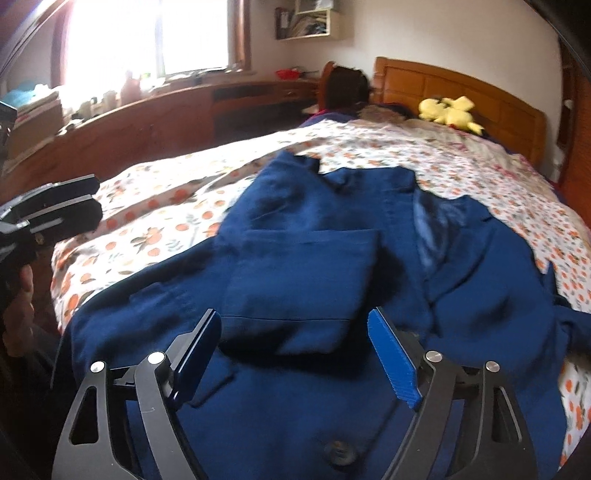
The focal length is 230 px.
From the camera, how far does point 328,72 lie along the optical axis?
0.932 meters

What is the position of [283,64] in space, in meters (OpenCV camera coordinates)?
(-0.121, -1.802, 1.646)

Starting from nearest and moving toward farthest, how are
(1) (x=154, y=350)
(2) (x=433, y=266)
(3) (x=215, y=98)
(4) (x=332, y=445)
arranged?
(4) (x=332, y=445)
(1) (x=154, y=350)
(2) (x=433, y=266)
(3) (x=215, y=98)

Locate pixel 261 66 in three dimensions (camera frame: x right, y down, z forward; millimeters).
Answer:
(-306, -1628, 1496)

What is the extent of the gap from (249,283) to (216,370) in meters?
0.082

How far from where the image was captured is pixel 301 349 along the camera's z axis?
0.509 ft

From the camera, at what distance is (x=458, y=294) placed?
0.200m

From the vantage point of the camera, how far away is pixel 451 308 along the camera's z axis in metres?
0.186

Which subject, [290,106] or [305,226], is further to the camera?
[290,106]

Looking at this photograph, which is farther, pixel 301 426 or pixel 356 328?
pixel 356 328

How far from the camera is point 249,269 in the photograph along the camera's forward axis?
0.213 m

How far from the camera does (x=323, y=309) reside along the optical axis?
6.88 inches

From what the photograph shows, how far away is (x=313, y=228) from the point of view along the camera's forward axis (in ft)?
0.868

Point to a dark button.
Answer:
[340, 452]

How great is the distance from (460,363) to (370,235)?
0.161m

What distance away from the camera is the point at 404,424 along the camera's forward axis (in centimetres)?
10.8

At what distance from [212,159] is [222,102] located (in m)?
0.795

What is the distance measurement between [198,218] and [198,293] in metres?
0.172

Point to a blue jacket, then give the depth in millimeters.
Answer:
(332, 259), 216 millimeters
